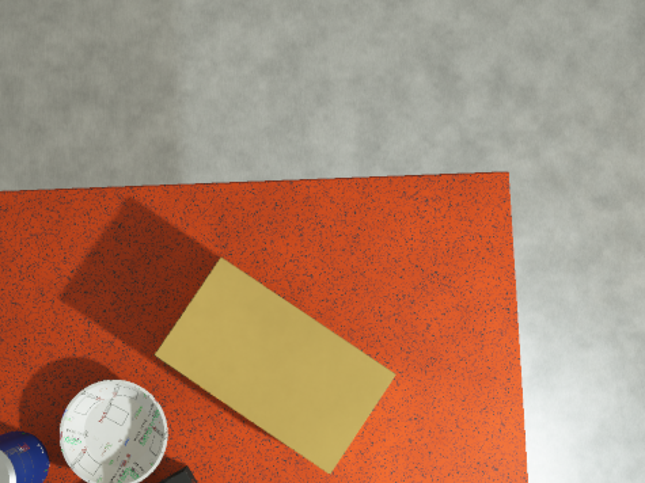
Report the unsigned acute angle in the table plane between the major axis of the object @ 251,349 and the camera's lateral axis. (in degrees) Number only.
33

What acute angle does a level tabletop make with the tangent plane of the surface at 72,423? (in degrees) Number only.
59

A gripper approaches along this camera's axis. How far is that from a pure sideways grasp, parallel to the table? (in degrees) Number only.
80

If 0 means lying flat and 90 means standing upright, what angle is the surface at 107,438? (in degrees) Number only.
0

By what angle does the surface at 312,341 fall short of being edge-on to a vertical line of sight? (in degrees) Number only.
90

